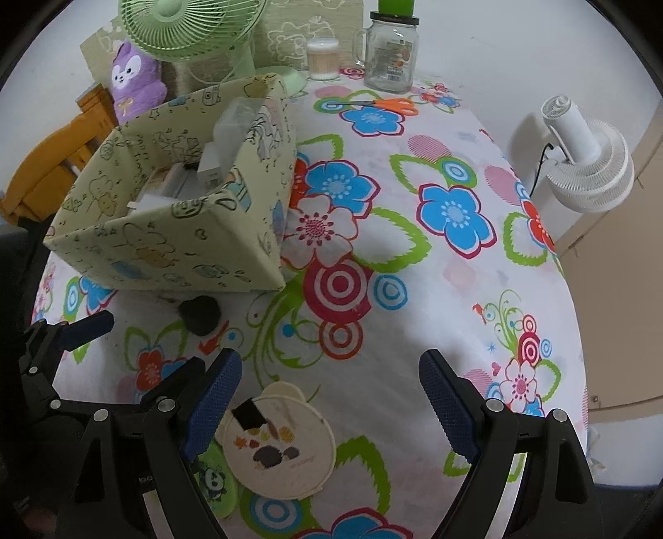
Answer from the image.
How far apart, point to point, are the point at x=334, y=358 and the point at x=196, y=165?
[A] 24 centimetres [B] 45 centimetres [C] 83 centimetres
A
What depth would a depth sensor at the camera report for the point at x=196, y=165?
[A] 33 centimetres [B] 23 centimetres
B
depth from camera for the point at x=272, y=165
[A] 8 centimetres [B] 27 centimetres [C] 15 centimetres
C
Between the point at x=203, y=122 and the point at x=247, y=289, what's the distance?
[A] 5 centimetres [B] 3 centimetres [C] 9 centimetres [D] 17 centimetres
D
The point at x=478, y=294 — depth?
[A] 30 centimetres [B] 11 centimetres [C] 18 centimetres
C
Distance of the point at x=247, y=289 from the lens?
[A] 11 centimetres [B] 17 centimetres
B
